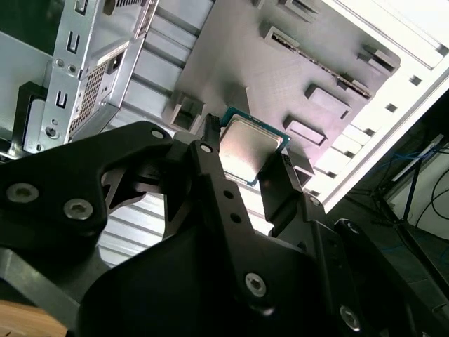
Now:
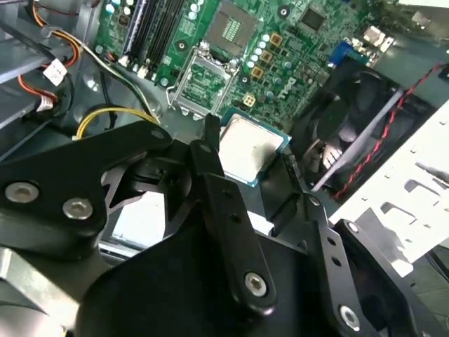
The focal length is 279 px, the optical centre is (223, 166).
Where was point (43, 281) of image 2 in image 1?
on the gripper
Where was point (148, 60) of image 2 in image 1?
out of view
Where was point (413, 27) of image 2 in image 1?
out of view
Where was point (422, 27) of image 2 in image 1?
out of view
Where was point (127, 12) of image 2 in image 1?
out of view
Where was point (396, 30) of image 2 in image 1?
out of view
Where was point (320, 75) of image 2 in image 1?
out of view
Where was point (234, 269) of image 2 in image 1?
on the gripper
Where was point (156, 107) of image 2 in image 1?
out of view
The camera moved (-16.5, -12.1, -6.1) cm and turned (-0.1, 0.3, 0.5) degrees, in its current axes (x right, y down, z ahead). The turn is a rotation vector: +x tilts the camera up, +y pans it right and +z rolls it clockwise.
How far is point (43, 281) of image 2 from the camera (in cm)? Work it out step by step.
Match in image 1: it moves with the camera, so can't triangulate
Depth: about 5.8 cm
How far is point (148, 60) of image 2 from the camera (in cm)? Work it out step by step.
Match in image 1: out of view, so can't triangulate
Depth: about 28.7 cm
